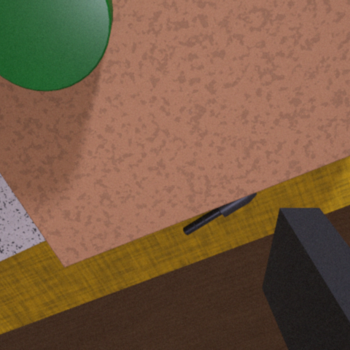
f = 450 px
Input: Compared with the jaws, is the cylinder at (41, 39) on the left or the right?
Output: Left.
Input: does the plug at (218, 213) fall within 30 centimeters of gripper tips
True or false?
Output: True.
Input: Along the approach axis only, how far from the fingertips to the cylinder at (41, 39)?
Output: Approx. 3.8 inches.
